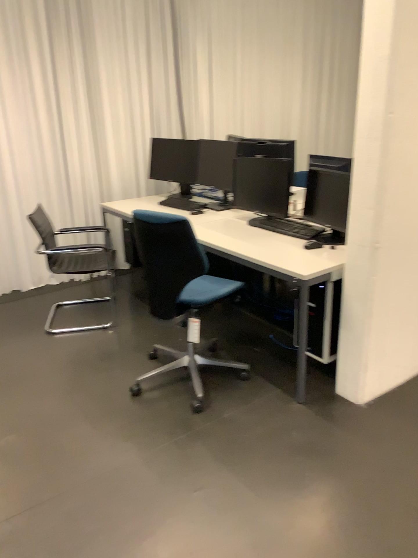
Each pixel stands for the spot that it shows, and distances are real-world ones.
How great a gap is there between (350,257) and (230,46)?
315cm

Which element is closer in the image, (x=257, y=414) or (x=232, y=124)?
(x=257, y=414)

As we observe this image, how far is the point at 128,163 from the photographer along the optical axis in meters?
4.36

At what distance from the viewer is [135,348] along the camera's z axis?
307 centimetres

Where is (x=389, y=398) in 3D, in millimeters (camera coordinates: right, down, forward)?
(969, 671, 2463)

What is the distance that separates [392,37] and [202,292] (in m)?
1.43

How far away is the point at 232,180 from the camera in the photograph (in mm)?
3492

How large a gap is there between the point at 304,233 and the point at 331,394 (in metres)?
0.98

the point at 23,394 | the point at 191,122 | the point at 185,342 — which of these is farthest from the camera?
the point at 191,122

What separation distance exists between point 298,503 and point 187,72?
3847mm

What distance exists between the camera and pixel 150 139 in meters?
4.32

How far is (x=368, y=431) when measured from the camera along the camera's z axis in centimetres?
223

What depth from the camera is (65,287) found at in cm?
416

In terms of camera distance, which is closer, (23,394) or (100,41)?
(23,394)

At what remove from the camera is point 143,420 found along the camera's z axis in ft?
7.71

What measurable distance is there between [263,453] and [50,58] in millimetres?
3360

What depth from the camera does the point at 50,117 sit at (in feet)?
12.5

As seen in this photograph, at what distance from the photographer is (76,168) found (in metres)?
4.05

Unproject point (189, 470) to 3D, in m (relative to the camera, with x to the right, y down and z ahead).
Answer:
(-0.08, 0.86, 2.02)

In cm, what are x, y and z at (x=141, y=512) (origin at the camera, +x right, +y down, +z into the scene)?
(-26, 94, 181)

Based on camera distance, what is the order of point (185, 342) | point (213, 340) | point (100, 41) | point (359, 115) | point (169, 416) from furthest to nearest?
point (100, 41) > point (185, 342) > point (213, 340) > point (169, 416) > point (359, 115)

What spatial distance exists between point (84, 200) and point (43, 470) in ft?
8.68

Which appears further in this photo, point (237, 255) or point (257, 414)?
point (237, 255)
